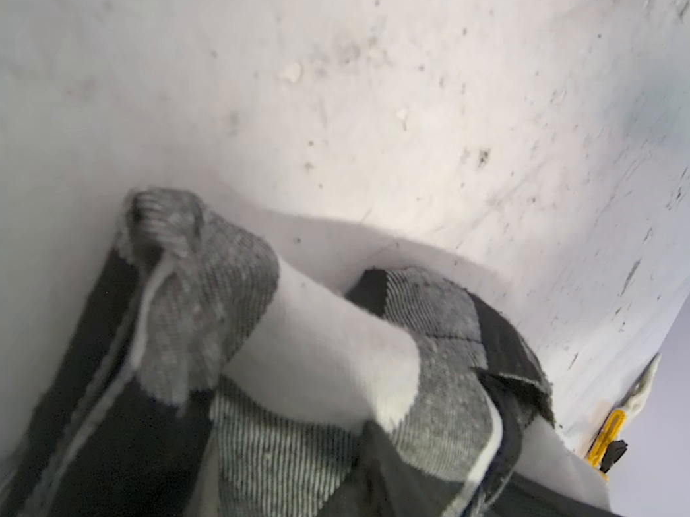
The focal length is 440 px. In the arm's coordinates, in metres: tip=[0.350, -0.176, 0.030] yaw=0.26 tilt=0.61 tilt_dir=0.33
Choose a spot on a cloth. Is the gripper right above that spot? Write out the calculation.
Cloth: pixel (218, 359)
Where the gripper would land: (292, 453)
Offset right in the picture ≈ -0.013 m
Offset up in the picture ≈ 0.028 m
Picture right, in the arm's axes = (cos(yaw), sin(yaw)) = (cos(0.26), sin(0.26)) = (0.966, 0.257)
Picture up, in the arm's axes = (-sin(yaw), cos(yaw)) = (-0.257, 0.966)
Move = offset right · picture right + offset up · picture up = -0.013 · (0.966, 0.257) + 0.028 · (-0.257, 0.966) = (-0.020, 0.024) m
New position = tip + move = (0.350, -0.176) + (-0.020, 0.024) = (0.330, -0.152) m
Distance to move = √((-0.020)² + 0.024²) = 0.031 m
Lined up (within 0.02 m)? 0.031 ≥ 0.02, so no
